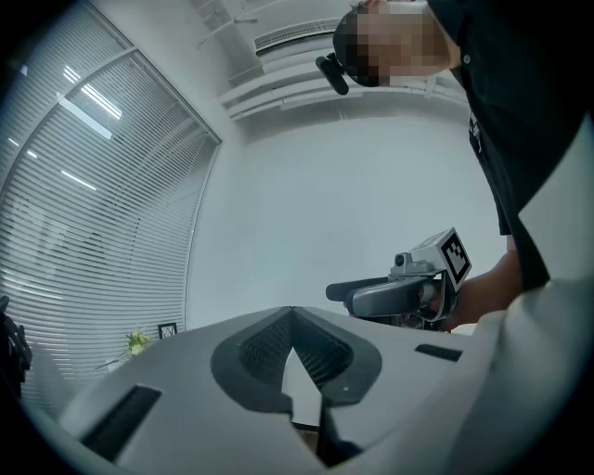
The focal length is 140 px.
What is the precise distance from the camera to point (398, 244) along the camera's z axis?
77.0cm

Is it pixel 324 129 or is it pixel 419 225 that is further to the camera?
pixel 324 129

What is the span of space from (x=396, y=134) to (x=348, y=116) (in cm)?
54.7

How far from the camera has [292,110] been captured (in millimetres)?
1417

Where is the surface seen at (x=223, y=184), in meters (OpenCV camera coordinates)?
(-0.659, -0.482, 1.129)

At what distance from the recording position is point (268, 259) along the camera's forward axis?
957mm

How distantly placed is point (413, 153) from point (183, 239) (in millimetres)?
1914

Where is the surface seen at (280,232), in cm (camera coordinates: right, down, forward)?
(-11.3, -3.7, 99.0)

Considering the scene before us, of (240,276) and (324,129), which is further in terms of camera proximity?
(324,129)

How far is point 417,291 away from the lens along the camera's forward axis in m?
0.114

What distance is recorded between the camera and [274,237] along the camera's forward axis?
0.991 meters

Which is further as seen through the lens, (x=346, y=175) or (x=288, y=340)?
(x=346, y=175)

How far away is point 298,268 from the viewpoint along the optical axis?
0.891 m

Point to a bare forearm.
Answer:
(484, 288)

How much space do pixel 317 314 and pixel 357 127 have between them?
1623 mm

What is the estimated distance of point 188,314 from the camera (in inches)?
27.97

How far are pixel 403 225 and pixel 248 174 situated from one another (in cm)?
136.0

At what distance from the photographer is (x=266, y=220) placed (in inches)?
41.28
